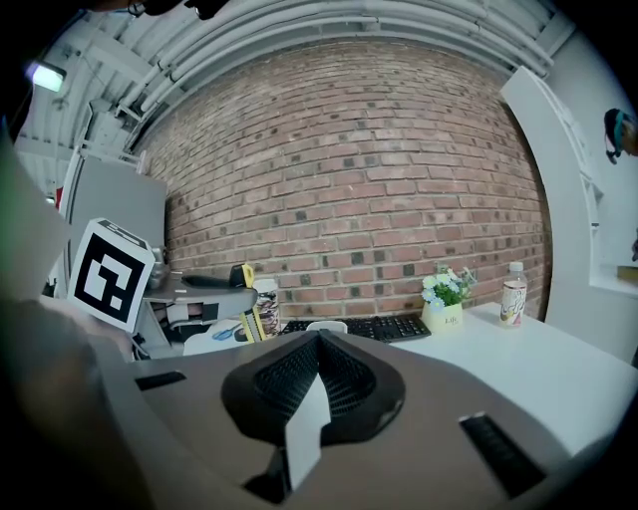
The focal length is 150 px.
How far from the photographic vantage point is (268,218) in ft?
1.799

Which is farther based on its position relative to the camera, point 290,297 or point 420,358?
point 290,297

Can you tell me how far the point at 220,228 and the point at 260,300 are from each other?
15.80 inches

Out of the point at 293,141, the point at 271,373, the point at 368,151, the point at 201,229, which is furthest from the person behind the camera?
the point at 201,229

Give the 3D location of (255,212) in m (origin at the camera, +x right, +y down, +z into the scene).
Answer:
(-0.252, -0.173, 0.557)

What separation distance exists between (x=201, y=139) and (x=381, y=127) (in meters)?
0.946

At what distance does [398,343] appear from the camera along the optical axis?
1.103 feet

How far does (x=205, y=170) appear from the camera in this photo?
599mm

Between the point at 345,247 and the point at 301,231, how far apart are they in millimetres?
165

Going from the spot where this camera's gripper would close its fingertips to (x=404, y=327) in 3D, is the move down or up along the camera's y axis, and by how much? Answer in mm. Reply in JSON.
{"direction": "down", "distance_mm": 145}

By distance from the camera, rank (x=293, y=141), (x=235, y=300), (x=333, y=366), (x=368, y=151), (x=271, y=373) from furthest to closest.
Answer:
1. (x=293, y=141)
2. (x=368, y=151)
3. (x=235, y=300)
4. (x=333, y=366)
5. (x=271, y=373)

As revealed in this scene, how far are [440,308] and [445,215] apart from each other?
0.344 meters

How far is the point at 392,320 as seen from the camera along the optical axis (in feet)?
1.375

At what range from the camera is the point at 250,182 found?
1.824 feet

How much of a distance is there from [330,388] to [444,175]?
0.698m

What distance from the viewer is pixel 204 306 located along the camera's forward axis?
0.399 feet

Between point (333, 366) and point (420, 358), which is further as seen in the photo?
point (333, 366)

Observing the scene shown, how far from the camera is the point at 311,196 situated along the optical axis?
517 mm

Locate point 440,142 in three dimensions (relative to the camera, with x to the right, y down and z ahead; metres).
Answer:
(0.483, -0.455, 0.420)

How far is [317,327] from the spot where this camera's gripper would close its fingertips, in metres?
0.269

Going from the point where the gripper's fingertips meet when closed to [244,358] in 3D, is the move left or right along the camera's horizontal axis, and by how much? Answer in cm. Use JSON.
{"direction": "left", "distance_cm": 3.1}

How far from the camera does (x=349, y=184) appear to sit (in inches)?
19.43

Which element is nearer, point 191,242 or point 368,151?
point 368,151

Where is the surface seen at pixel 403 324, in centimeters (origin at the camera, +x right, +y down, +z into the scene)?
(24.1, 19.6, 38.0)

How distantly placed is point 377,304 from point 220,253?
669 millimetres

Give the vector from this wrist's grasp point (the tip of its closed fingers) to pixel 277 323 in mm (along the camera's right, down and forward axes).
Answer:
(-126, 160, 340)

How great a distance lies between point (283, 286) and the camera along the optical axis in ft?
1.806
